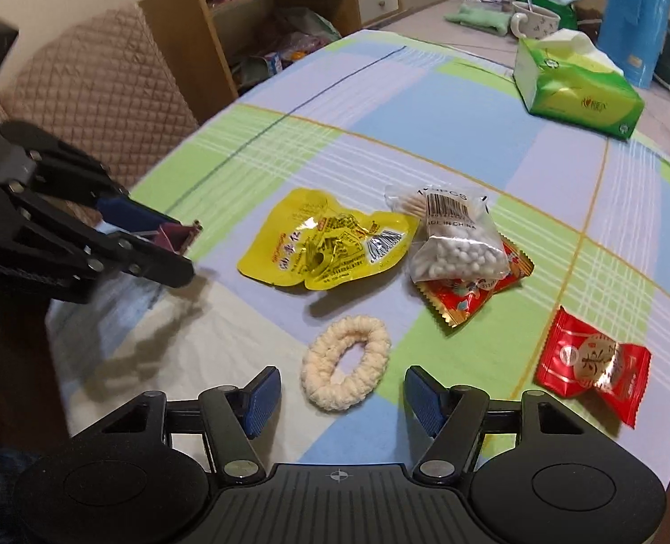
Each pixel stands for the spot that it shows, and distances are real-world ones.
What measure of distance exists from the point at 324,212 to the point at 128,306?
153mm

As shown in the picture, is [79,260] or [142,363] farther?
[142,363]

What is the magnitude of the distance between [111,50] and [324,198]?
787 mm

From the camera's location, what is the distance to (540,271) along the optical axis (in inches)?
7.07

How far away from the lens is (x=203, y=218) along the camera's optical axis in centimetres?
23.8

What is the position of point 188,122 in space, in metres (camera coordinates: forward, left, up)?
(0.815, 0.412, 0.429)

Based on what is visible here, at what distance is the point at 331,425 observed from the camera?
0.151m

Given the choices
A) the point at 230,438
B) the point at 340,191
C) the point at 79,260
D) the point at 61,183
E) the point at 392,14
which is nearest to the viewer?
the point at 230,438

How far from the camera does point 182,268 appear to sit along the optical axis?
162 millimetres

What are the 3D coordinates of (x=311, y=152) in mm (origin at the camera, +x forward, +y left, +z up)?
(261, 19, 97)

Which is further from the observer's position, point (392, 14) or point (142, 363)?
point (392, 14)

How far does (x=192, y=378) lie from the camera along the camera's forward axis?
172 millimetres

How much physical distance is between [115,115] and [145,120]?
0.293ft

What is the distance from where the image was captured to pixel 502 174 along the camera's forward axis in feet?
0.739

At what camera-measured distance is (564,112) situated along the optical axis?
0.252 m

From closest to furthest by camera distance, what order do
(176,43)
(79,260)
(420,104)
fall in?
(79,260), (420,104), (176,43)

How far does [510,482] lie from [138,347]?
8.42 inches

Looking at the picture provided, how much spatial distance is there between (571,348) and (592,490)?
0.450 feet

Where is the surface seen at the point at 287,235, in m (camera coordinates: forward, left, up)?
(0.208, 0.030, 0.023)

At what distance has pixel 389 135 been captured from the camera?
10.30 inches

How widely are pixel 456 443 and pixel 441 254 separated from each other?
4.37 inches

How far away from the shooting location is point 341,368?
16.6 cm

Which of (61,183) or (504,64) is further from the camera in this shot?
(504,64)
